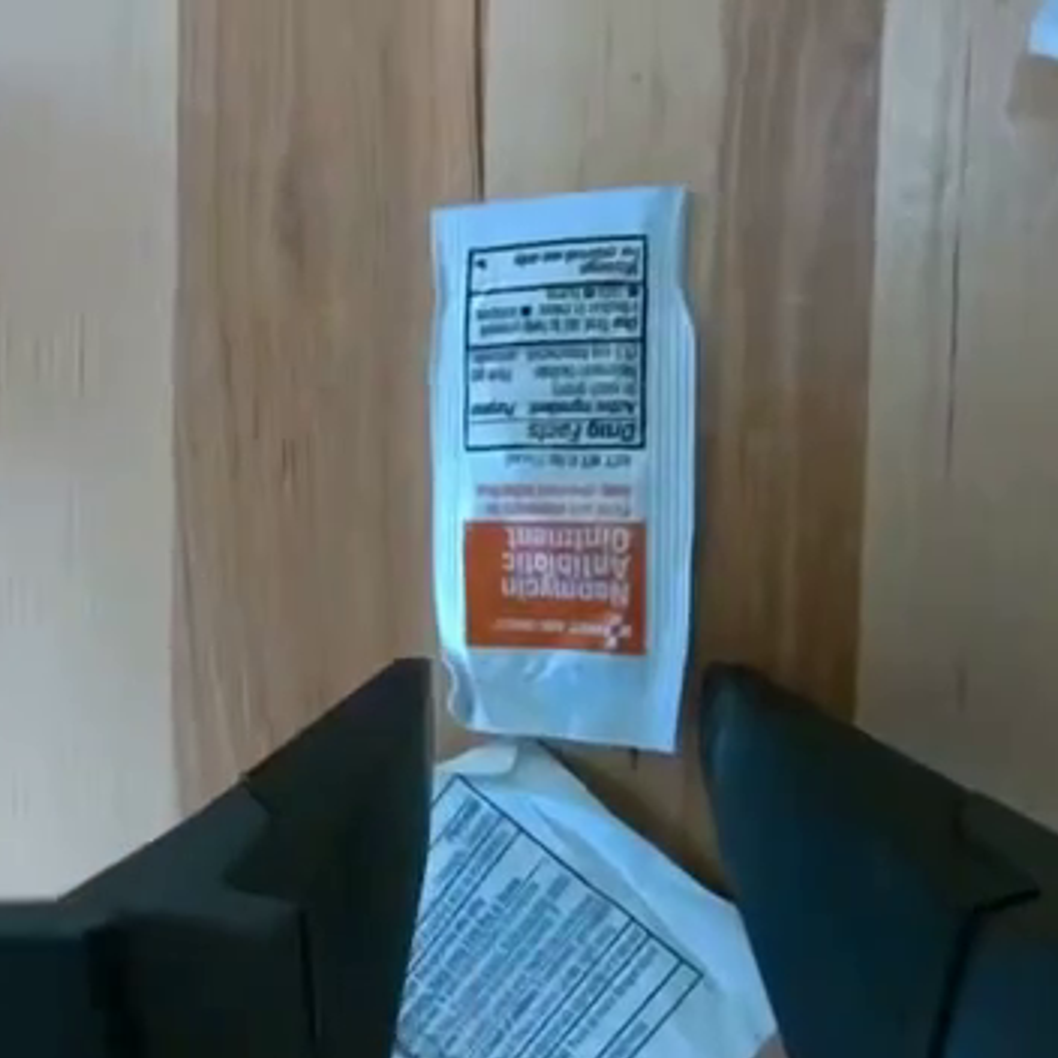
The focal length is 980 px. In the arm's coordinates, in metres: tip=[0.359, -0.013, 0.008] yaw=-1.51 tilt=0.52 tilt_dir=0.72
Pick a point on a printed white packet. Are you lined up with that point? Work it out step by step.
Printed white packet: pixel (587, 978)
Going straight down, the gripper lands at: (593, 716)
Error right in the image ≈ -0.001 m
Error up in the image ≈ -0.031 m
Image right, in the arm's axes = (cos(yaw), sin(yaw)) = (cos(-1.51), sin(-1.51)) = (0.061, -0.998)
Image up, in the arm's axes = (-sin(yaw), cos(yaw)) = (0.998, 0.061)
Move = error right × image right + error up × image up = -0.001 × (0.061, -0.998) + (-0.031) × (0.998, 0.061) = (-0.031, -0.001) m
New position = tip + move = (0.359, -0.013) + (-0.031, -0.001) = (0.328, -0.014) m
Length of the move = √((-0.031)² + (-0.001)²) = 0.031 m
Lined up (within 0.02 m)? 0.031 ≥ 0.02, so no
